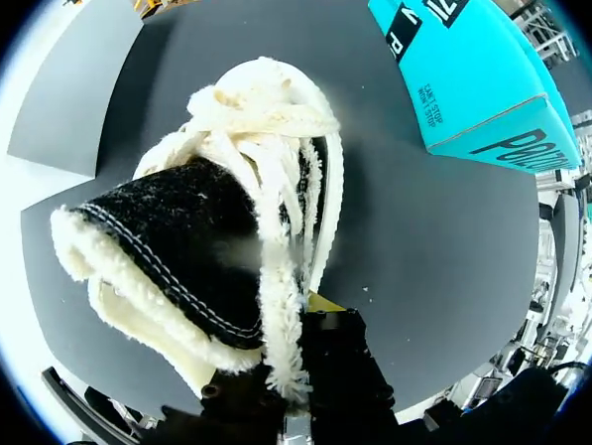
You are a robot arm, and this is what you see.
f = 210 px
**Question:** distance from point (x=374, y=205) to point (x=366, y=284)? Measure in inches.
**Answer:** Straight line: 2.9 inches.

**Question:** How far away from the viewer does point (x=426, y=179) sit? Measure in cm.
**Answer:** Depth: 18.8 centimetres.

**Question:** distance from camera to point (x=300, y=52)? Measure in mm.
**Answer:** It's about 178 millimetres away.

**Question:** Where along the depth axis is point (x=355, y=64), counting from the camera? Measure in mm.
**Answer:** Its depth is about 183 millimetres.

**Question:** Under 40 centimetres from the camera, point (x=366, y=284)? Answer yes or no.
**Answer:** yes

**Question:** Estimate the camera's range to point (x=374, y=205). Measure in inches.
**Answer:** It's about 7.2 inches away.

